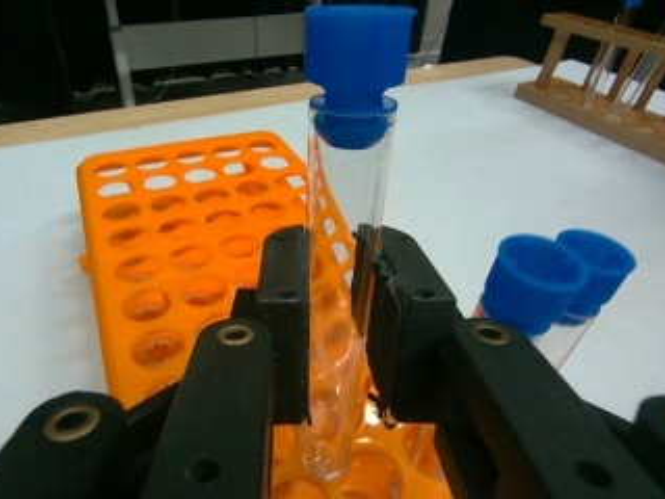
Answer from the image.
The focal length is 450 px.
- the orange rack near x=165, y=240 observed depth: 20.0 centimeters
- camera depth of the blue cap near x=354, y=117: 7.1 centimeters
- the surface at x=46, y=55 camera depth: 136.4 centimeters
- camera-to-surface at x=333, y=369 distance: 9.3 centimeters
- range to the surface at x=267, y=159: 28.8 centimeters
- 3D dist the blue cap near x=354, y=117 to the orange rack near x=165, y=240: 15.3 centimeters
- nearest pick (the surface at x=375, y=109, the surface at x=40, y=86): the surface at x=375, y=109
